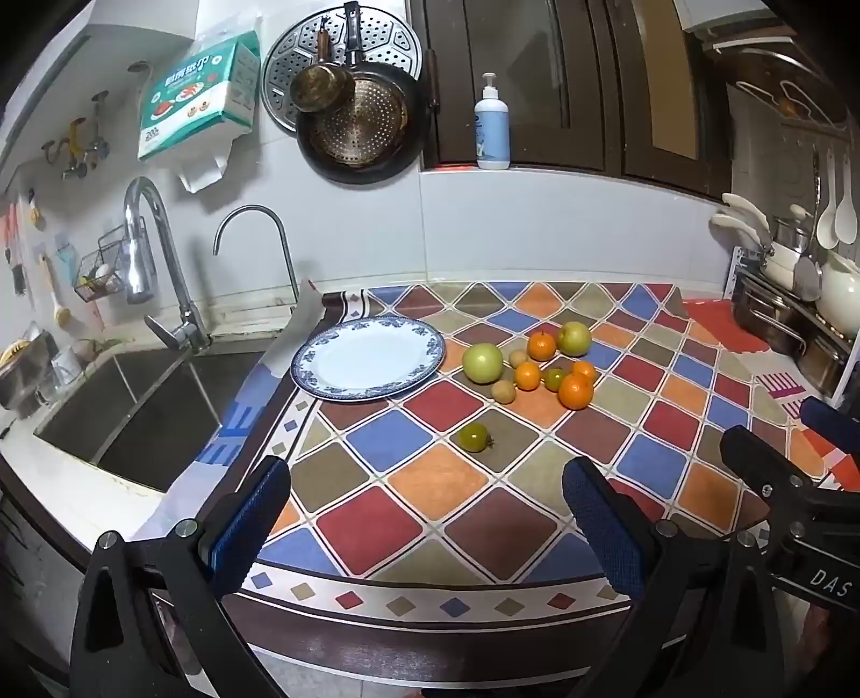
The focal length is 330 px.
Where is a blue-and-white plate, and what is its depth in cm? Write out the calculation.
Pixel: (383, 355)
Edge pixels: (291, 371), (445, 346)
Apparent size = sqrt((445 - 291)^2 + (371 - 346)^2) = 156 px
Actual size ≈ 21.8 cm
Depth = focal length * actual size / apparent size = 330 * 21.8 / 156 = 46.1 cm
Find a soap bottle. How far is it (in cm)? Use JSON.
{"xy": [491, 112], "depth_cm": 43.0}
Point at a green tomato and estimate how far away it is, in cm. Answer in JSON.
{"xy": [473, 437], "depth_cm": 30.6}
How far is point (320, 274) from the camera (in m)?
0.610
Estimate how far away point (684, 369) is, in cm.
38.9
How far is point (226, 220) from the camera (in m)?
0.390
